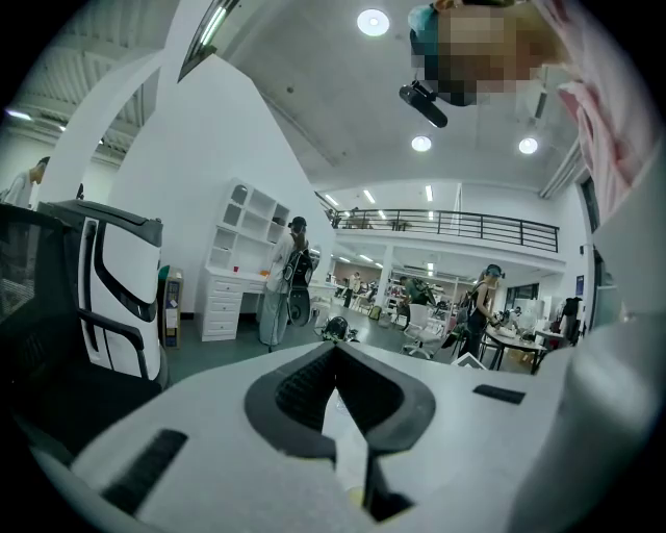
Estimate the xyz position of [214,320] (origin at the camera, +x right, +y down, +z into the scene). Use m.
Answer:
(-1.225, 0.573, 1.359)

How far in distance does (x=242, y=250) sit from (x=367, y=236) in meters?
4.072

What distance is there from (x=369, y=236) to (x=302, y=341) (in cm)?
403.8

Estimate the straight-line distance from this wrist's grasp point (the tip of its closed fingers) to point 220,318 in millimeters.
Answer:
1833

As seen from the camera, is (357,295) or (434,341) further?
(357,295)

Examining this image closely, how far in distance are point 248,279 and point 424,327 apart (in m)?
2.760

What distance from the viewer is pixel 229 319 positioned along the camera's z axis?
1487 millimetres

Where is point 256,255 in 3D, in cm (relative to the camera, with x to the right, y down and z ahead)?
(-110.8, -14.2, 215.2)

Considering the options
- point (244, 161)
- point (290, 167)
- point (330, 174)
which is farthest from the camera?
point (330, 174)

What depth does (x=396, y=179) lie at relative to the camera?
510.1 cm

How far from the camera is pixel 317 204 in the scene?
3135 millimetres

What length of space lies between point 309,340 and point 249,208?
2014mm

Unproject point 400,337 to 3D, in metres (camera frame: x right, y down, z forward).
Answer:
(1.496, 1.610, 3.131)

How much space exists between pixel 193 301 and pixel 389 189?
702.5 centimetres

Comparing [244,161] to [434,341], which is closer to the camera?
[244,161]

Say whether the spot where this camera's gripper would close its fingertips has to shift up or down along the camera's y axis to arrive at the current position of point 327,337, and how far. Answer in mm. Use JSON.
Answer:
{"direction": "down", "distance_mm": 1028}

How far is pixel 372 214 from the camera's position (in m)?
5.781

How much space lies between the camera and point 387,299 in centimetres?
463.3

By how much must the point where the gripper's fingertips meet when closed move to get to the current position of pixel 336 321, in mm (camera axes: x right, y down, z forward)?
(56, 806, 2214)

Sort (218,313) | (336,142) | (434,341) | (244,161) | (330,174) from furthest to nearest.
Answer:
(330,174) > (336,142) > (434,341) > (244,161) > (218,313)

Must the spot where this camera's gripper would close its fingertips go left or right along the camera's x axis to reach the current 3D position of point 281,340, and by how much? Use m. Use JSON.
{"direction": "left", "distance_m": 0.666}

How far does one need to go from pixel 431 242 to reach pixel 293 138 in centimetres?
623.8

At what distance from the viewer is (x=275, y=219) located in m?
2.219

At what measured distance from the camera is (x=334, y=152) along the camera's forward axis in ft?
18.552

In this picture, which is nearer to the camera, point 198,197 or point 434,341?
point 198,197

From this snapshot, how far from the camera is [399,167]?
495.0cm

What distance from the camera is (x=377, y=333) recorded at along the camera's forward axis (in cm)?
312.9
